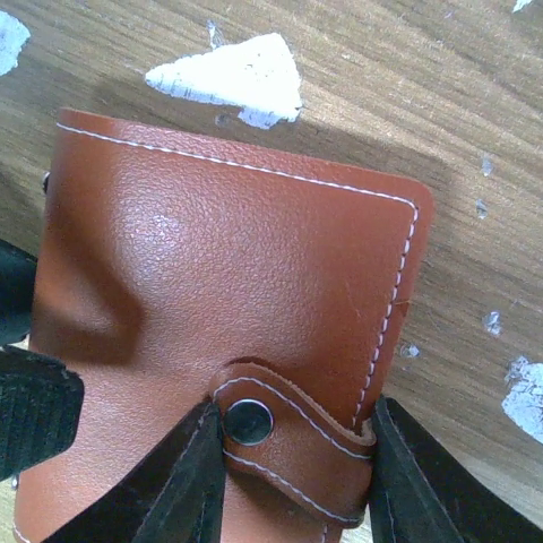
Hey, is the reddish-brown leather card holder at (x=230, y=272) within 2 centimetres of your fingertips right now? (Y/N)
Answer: N
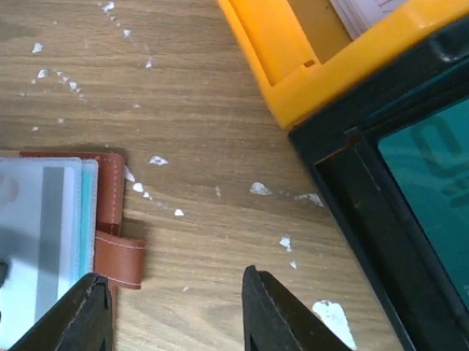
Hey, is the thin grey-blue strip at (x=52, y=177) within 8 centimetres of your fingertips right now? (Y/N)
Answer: N
